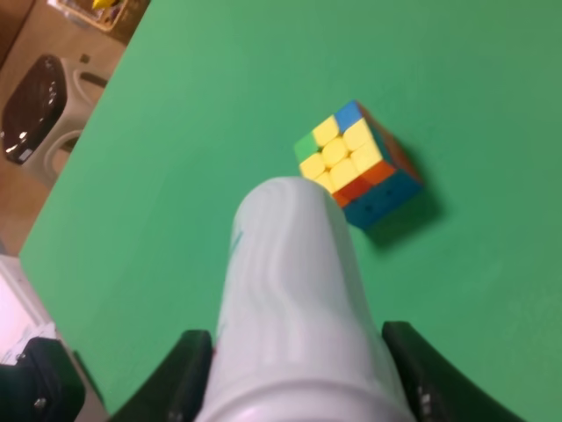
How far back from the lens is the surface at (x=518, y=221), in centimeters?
~32.3 cm
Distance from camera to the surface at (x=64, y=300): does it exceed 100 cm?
no
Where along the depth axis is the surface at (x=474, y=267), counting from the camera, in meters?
~0.329 m
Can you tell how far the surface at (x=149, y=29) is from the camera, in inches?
~25.4 in
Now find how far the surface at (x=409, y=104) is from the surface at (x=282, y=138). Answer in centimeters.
~11.0 cm
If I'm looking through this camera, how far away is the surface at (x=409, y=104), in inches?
~15.5 in
